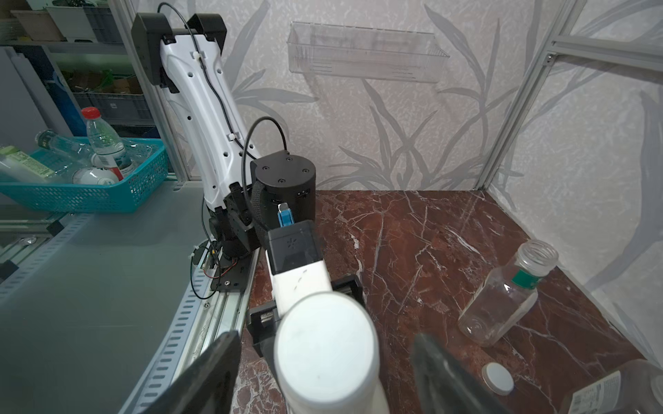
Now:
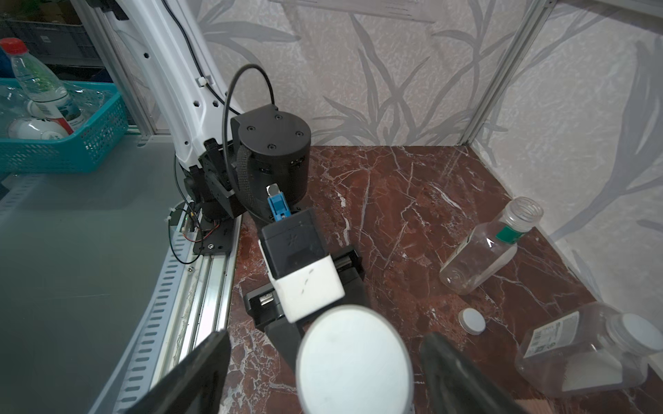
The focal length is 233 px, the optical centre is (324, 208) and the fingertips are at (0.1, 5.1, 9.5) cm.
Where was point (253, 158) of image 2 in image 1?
[265, 190]
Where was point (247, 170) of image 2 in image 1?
[260, 200]
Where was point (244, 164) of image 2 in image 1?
[258, 195]
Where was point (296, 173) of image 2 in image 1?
[303, 204]
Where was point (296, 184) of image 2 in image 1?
[302, 214]
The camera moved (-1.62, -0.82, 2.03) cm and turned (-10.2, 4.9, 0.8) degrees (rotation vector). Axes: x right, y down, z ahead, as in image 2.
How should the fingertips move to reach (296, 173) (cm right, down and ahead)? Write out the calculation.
Same point in image 1: (303, 204)
Lens distortion: small
With the camera's turn undone = (303, 204) rotated by (10.2, -4.9, -0.8) degrees = (282, 162)
Disparity in x = 282 - 296 = -14 px
Pixels from centre = 282 - 324 = -42 px
Depth = (focal length * move right - pixels from centre * move ahead) / disparity = (233 * (-1.62) - (-42) * 2.03) / (-14) = (-377.46 - (-85.26)) / (-14) = -292.2 / (-14) = 20.9 cm
Right of the camera ~ -2.4 cm
Down from the camera ~ -3.0 cm
Offset = (right, down, depth) - fingertips = (-2.4, -3.0, 20.9) - (0.1, 5.1, 9.5) = (-2.5, -8.1, 11.4) cm
Would closing now pinch that exact spot? no
